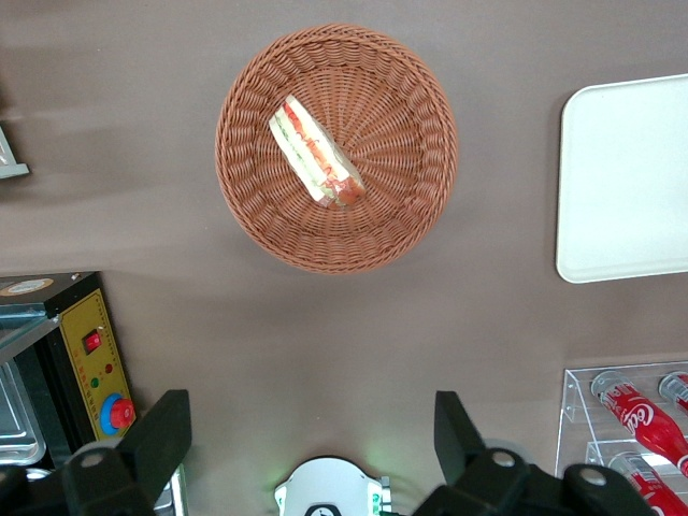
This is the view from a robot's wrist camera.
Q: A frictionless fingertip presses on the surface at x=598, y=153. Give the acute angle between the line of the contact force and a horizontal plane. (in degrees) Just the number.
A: 90
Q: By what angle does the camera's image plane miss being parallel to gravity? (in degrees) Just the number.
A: 72
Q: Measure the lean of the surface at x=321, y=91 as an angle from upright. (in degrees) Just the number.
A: 85
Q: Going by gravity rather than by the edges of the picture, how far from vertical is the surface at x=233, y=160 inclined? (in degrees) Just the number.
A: 30
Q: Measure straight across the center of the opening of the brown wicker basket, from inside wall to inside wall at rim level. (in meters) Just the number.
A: 0.274
